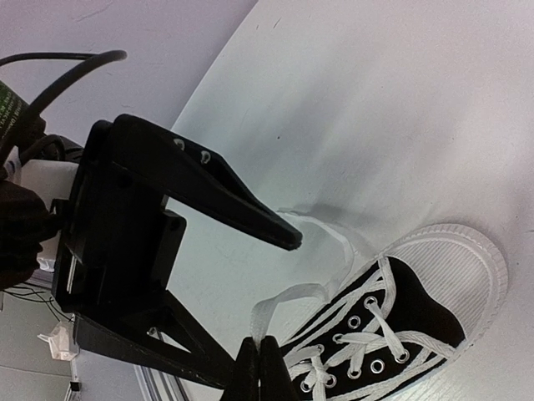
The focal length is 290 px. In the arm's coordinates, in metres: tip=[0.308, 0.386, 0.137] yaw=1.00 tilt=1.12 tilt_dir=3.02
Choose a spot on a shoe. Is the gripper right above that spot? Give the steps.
Shoe: at (418, 305)
Going straight down, the gripper lands at: (267, 345)
Offset right in the image: about 0.035 m
Offset up in the image: about 0.014 m
Image right, in the arm's axes = (cos(yaw), sin(yaw)) = (cos(1.00), sin(1.00)) = (0.540, 0.841)
Image up, in the arm's axes = (-sin(yaw), cos(yaw)) = (-0.841, 0.540)
Move = offset right * image right + offset up * image up = 0.035 * (0.540, 0.841) + 0.014 * (-0.841, 0.540) = (0.007, 0.037) m
Target = tip + move = (0.308, 0.386) + (0.007, 0.037) = (0.315, 0.423) m
Distance to move = sqrt(0.007^2 + 0.037^2) = 0.038 m
Lined up (within 0.02 m)? 0.038 >= 0.02, so no
